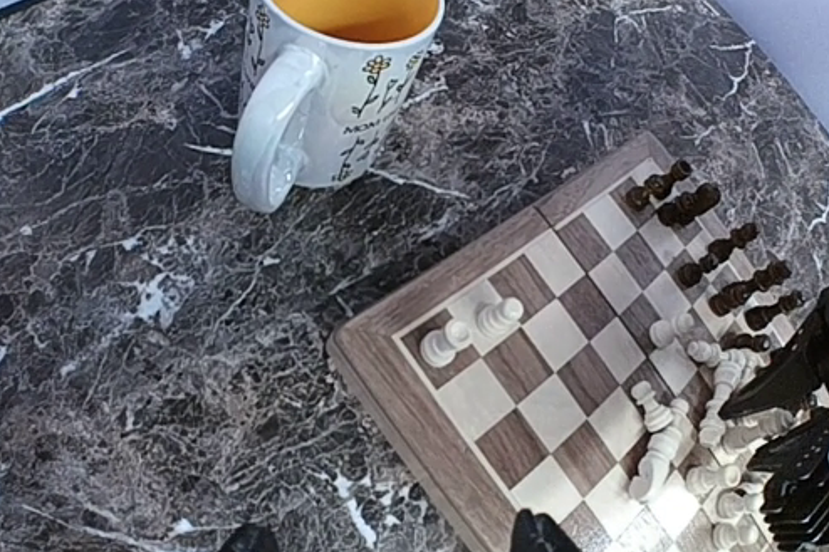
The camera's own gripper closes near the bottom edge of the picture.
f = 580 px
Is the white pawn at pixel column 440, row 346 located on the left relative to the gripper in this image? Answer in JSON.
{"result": false}
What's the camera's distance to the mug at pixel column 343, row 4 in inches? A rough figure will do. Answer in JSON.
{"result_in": 11}
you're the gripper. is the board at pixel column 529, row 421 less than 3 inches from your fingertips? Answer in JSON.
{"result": false}
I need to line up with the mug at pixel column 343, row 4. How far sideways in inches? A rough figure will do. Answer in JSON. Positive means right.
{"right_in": -1}
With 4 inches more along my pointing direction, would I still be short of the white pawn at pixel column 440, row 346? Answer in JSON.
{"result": true}
